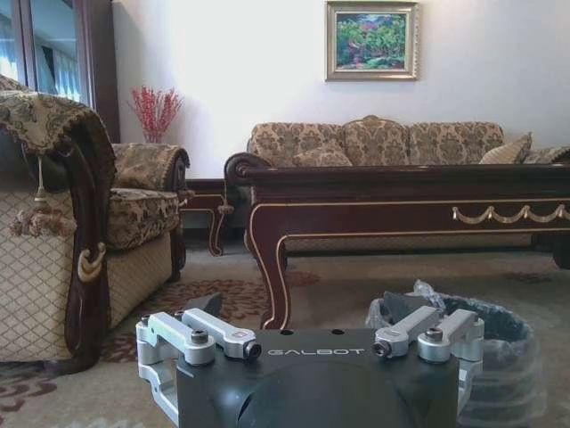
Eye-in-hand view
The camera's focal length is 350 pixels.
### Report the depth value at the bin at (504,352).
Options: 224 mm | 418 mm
418 mm

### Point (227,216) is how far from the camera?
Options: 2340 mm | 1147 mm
2340 mm

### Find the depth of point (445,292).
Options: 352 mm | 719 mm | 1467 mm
1467 mm

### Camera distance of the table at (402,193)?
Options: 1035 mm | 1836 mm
1035 mm

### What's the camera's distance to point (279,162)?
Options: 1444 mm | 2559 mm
2559 mm

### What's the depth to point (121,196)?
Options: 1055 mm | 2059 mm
1055 mm

